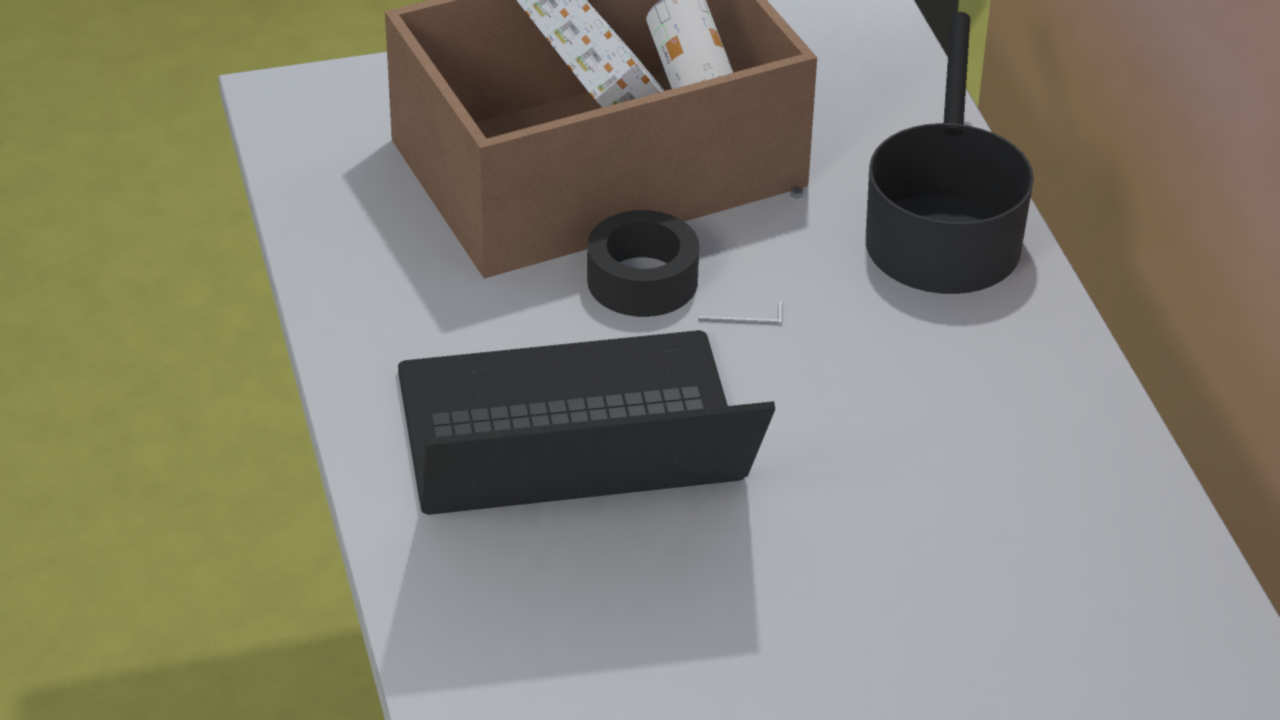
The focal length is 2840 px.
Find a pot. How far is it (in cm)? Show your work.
Pixel: (948, 191)
Endpoints: (883, 141), (1030, 166)
Size in the image = √((1030 − 883)² + (166 − 141)²) = 149 px
Physical size ≈ 15.5 cm
Depth = focal length × physical size / size in the image = 2840 × 15.5 / 149 = 295.4 cm
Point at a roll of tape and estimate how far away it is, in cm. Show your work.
Pixel: (640, 283)
Endpoints: (587, 263), (698, 263)
Size in the image = 698 − 587 = 111 px
Physical size ≈ 11.3 cm
Depth = focal length × physical size / size in the image = 2840 × 11.3 / 111 = 289.1 cm
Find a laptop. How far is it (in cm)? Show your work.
Pixel: (581, 446)
Endpoints: (409, 438), (726, 403)
Size in the image = √((726 − 409)² + (438 − 403)²) = 319 px
Physical size ≈ 31.2 cm
Depth = focal length × physical size / size in the image = 2840 × 31.2 / 319 = 277.8 cm
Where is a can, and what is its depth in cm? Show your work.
Pixel: (687, 41)
Endpoints: (658, 51), (716, 29)
Size in the image = √((716 − 658)² + (51 − 29)²) = 62 px
Physical size ≈ 6.5 cm
Depth = focal length × physical size / size in the image = 2840 × 6.5 / 62 = 297.7 cm
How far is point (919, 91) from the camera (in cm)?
320.1
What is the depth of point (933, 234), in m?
2.886
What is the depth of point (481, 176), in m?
2.854
